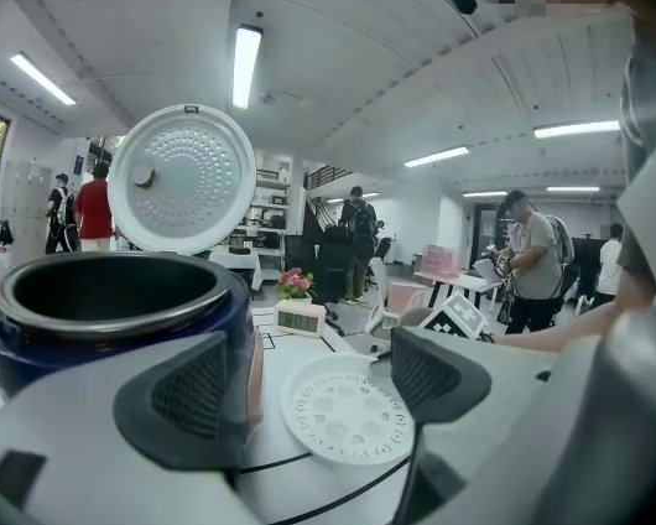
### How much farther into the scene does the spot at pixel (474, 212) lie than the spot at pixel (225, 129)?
~5.37 m

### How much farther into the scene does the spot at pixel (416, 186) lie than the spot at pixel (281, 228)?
~1.54 m

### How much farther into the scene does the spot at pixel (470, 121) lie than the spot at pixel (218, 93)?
~0.31 m

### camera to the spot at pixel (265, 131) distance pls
~3.00 m

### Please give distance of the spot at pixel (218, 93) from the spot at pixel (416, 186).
~5.27 m

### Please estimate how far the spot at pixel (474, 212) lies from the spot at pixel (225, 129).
~7.74 m

